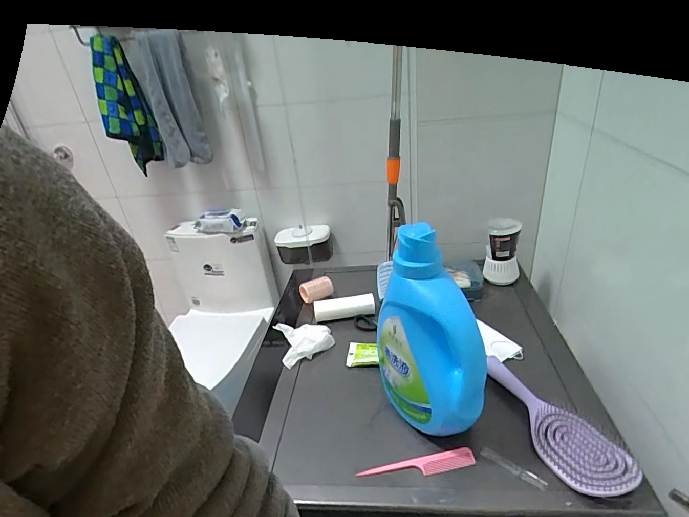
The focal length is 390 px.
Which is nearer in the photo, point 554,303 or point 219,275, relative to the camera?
point 554,303

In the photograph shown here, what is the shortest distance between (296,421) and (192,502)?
43.1cm

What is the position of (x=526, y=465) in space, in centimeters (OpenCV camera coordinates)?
(22.7, 25.8, 49.1)

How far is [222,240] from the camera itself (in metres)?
1.417

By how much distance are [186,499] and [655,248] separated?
36.00 inches

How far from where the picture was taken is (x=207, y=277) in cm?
148.5

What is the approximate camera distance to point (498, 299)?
83.0 cm

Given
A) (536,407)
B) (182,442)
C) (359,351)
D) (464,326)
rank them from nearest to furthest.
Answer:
(182,442), (464,326), (536,407), (359,351)

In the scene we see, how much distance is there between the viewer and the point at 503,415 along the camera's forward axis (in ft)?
1.807

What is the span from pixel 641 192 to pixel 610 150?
0.125 meters

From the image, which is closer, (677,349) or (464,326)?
(464,326)

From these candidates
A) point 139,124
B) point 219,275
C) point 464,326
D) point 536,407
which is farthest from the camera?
point 219,275

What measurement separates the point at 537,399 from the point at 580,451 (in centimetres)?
7.9

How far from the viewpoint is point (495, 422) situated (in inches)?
21.49

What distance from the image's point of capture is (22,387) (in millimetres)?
148

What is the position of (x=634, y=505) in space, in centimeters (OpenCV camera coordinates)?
(32.4, 27.6, 44.0)

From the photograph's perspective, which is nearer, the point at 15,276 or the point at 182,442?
the point at 15,276

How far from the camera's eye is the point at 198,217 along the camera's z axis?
1385mm

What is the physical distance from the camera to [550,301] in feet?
2.790

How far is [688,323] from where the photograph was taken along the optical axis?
29.80 inches

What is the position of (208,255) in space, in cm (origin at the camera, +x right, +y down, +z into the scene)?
(-50.0, -1.0, 144.2)

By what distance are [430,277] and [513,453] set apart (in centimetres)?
25.9

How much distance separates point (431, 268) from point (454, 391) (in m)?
0.159
